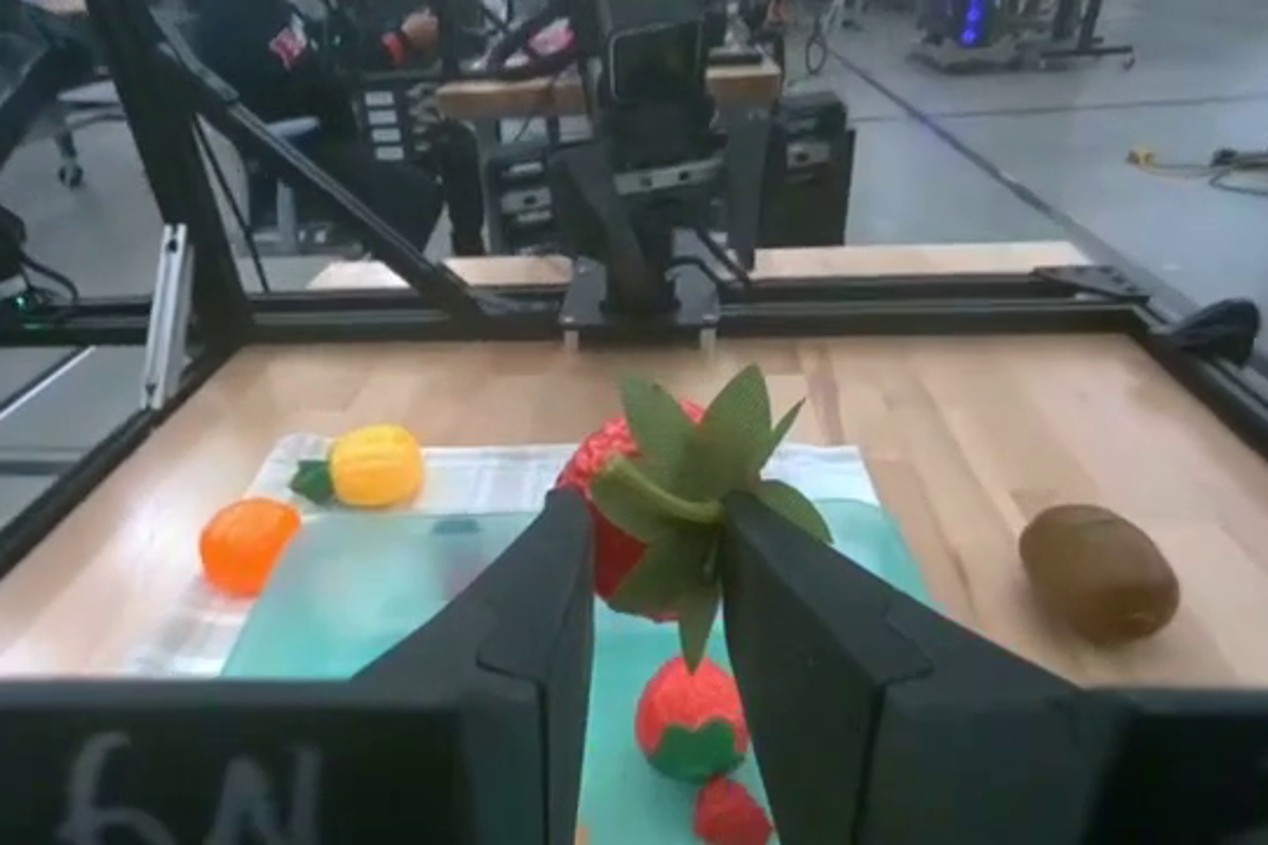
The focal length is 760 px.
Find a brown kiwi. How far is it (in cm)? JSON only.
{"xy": [1102, 576], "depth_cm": 31.9}
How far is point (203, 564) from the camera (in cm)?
38.7
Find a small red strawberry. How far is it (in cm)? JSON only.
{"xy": [736, 810], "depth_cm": 26.1}
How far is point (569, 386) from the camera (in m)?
0.565
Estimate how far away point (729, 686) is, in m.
0.277
